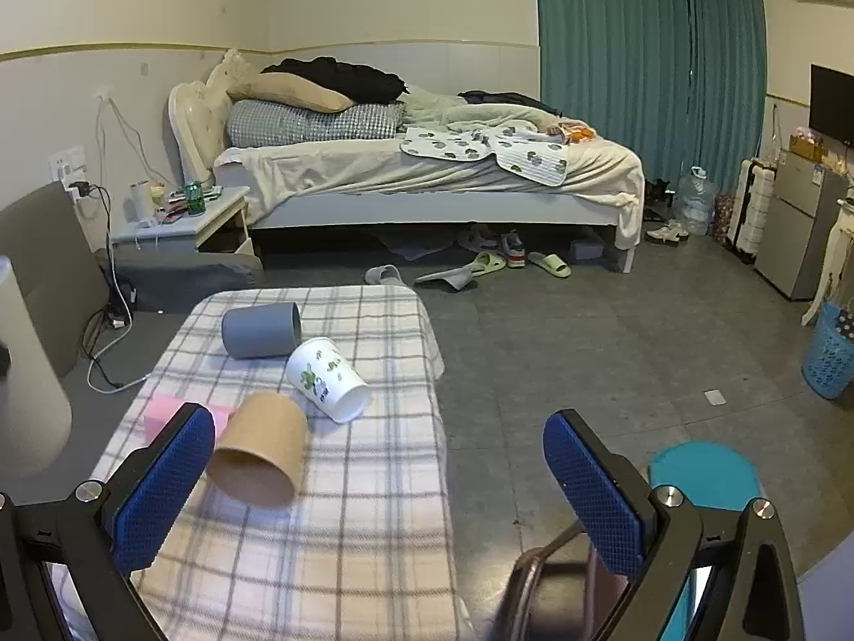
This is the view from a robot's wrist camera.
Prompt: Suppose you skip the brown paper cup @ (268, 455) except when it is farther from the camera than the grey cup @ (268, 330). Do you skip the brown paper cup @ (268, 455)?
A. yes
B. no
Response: A

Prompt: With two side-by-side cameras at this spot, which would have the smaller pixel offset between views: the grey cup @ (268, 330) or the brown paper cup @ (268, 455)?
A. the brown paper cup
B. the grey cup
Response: B

